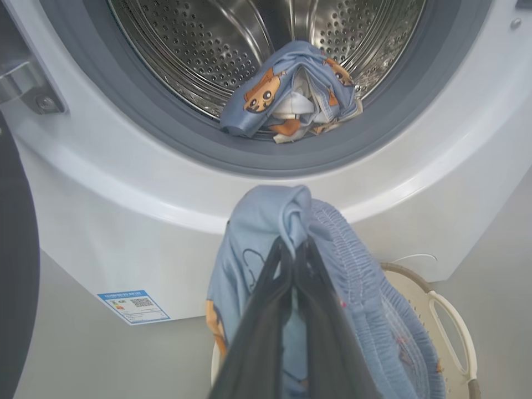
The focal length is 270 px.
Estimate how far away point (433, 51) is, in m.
0.246
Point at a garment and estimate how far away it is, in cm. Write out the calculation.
Pixel: (295, 100)
Endpoints: (225, 131), (343, 68)
Apparent size = sqrt((343 - 225)**2 + (131 - 68)**2) = 134 px
Physical size ~ 14.7 cm
Distance from the camera = focal length * physical size / apparent size = 270 * 14.7 / 134 = 29.6 cm
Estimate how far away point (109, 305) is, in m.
0.406
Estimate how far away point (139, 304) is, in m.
0.417
